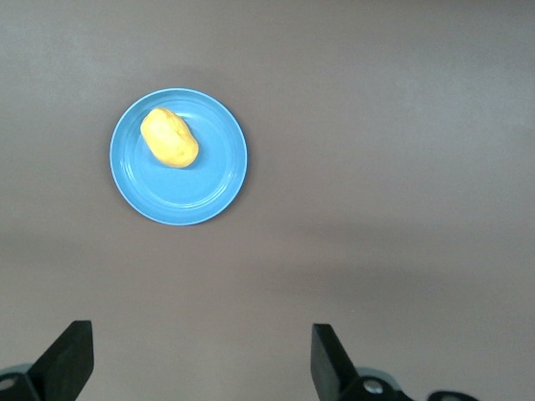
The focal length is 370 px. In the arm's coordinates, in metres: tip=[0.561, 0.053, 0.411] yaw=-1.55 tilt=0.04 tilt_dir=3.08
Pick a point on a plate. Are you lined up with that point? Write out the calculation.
Plate: pixel (208, 185)
Going straight down, the gripper lands at: (221, 194)
Gap right in the image: about -0.019 m
Gap up in the image: about 0.013 m
Image right, in the arm's axes = (cos(yaw), sin(yaw)) = (cos(-1.55), sin(-1.55)) = (0.021, -1.000)
Image up, in the arm's axes = (-sin(yaw), cos(yaw)) = (1.000, 0.021)
Move = gap right * image right + gap up * image up = -0.019 * (0.021, -1.000) + 0.013 * (1.000, 0.021) = (0.013, 0.019) m
New position = tip + move = (0.561, 0.053) + (0.013, 0.019) = (0.574, 0.072) m
Length of the move = sqrt(0.013^2 + 0.019^2) = 0.023 m
Lined up (within 0.02 m)? 0.023 >= 0.02, so no
